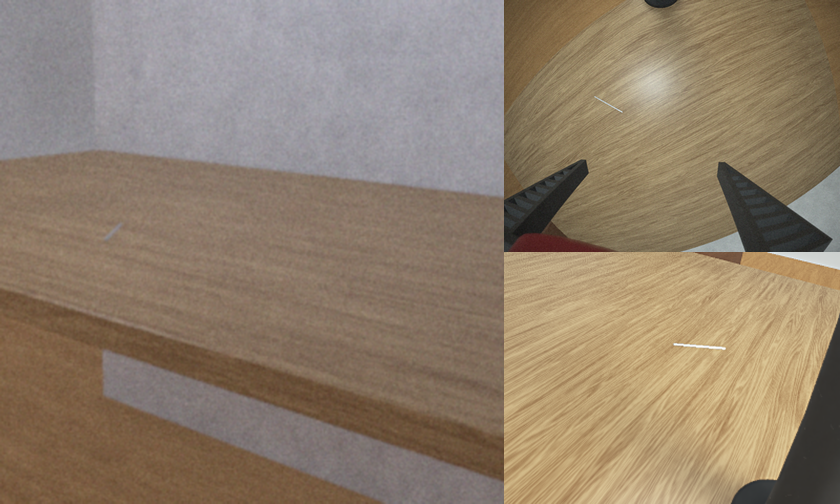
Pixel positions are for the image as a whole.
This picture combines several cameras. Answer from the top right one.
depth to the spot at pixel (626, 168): 0.452 m
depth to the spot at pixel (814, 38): 0.331 m
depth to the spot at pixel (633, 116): 0.409 m
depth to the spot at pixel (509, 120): 0.418 m
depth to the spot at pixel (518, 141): 0.440 m
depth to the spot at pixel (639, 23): 0.344 m
